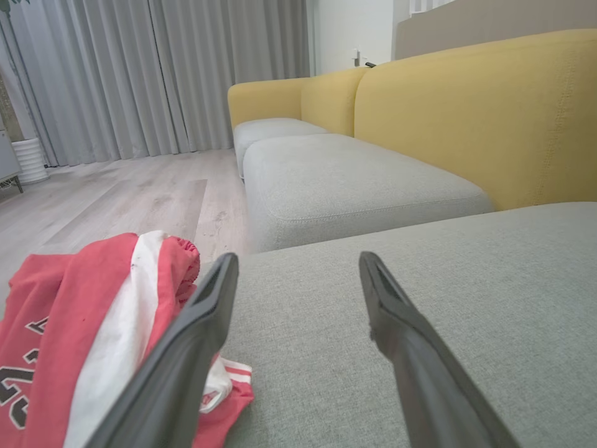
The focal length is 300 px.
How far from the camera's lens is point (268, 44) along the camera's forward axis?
10.835 ft

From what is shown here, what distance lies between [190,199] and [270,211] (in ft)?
4.314

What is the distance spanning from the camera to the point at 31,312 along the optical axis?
16.6 centimetres

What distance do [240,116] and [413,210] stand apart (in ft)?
8.188

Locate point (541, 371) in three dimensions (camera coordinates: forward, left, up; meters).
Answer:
(0.212, -0.178, -0.108)

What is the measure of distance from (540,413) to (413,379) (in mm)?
198

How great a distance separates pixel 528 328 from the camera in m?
0.247

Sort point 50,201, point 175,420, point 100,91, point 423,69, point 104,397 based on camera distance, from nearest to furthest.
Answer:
point 175,420, point 104,397, point 423,69, point 50,201, point 100,91

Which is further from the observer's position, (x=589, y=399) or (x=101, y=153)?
(x=101, y=153)

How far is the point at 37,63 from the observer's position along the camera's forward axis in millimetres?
2884

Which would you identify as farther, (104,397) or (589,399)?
(589,399)

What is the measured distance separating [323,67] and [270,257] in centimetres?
302.1

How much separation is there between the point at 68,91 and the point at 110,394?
3.904 metres

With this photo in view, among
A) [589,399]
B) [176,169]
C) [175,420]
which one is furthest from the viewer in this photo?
[176,169]

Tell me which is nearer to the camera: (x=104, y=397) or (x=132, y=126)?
(x=104, y=397)

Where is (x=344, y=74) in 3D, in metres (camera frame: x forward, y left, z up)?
(1.772, -0.267, 0.857)

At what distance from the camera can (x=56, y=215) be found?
176.3 centimetres

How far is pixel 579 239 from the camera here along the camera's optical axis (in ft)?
1.272

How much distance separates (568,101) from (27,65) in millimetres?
4102

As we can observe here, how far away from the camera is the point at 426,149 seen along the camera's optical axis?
1036 mm

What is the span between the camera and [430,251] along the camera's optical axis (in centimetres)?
38.2

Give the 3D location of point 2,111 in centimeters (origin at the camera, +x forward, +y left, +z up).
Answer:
(239.6, 241.2, 92.6)

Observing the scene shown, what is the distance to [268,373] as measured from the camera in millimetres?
227
